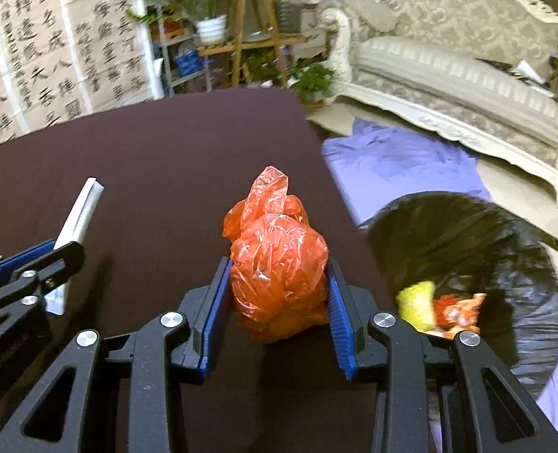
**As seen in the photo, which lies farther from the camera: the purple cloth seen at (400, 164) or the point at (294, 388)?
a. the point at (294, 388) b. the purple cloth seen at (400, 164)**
b

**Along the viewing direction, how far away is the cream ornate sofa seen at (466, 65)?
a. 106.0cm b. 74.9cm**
a

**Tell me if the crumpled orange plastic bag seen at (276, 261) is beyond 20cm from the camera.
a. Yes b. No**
b

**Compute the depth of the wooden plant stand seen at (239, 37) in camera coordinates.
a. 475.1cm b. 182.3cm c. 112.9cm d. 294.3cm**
c

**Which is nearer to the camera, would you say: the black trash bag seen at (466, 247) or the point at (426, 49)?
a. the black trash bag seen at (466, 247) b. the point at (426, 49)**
a

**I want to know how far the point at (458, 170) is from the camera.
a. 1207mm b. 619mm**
a

